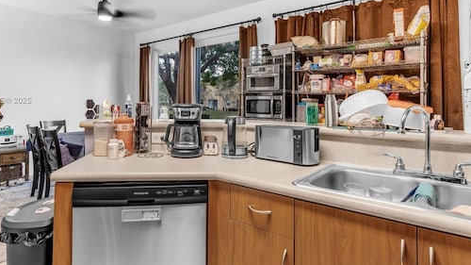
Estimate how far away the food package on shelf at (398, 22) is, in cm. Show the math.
Edges: (398, 8), (399, 36)
True span ~ 27.1 cm
Apparent span = sqrt((399 - 398)**2 + (36 - 8)**2) = 28 px
Focal length ~ 290 px
Depth = focal length * true span / apparent span = 290 * 27.1 / 28 = 280.7 cm
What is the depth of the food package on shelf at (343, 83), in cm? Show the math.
Edges: (331, 84), (355, 84)
True span ~ 25.5 cm
Apparent span = 355 - 331 = 24 px
Depth = focal length * true span / apparent span = 290 * 25.5 / 24 = 308.1 cm
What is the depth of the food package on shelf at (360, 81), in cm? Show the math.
Edges: (359, 68), (360, 91)
True span ~ 22.9 cm
Apparent span = sqrt((360 - 359)**2 + (91 - 68)**2) = 23 px
Depth = focal length * true span / apparent span = 290 * 22.9 / 23 = 288.7 cm
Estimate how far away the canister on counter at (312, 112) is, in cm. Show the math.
Edges: (311, 102), (311, 125)
True span ~ 15.9 cm
Apparent span = 125 - 102 = 23 px
Depth = focal length * true span / apparent span = 290 * 15.9 / 23 = 200.5 cm
